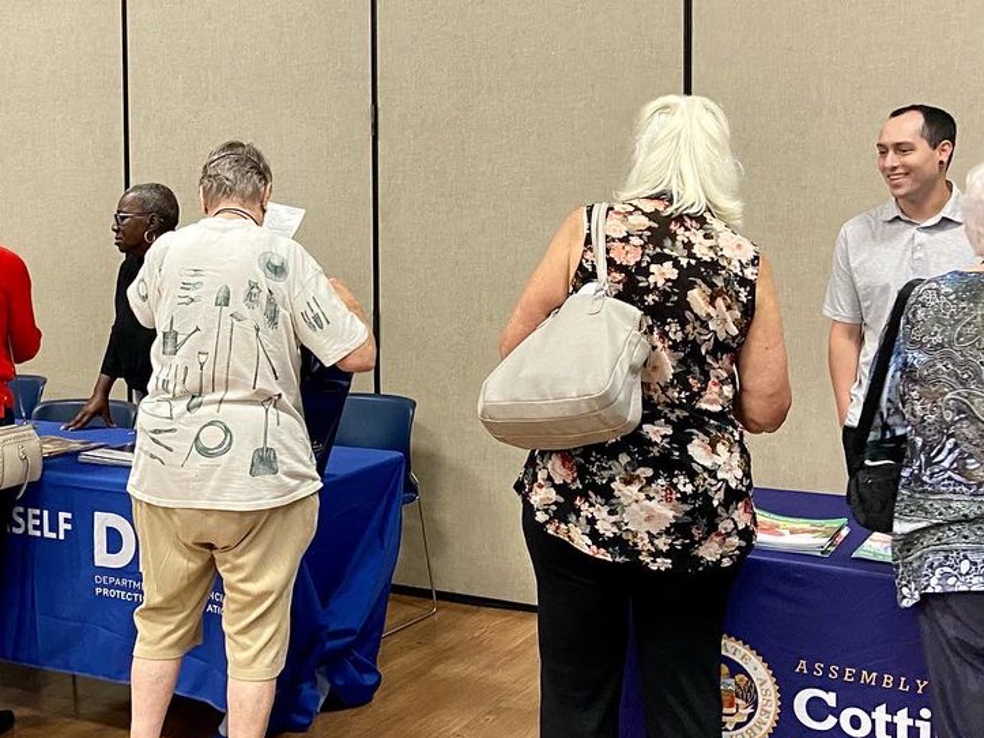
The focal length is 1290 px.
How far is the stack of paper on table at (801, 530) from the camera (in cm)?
271.9
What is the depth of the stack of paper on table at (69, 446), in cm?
393.2
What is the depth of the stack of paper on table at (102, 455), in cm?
381.2
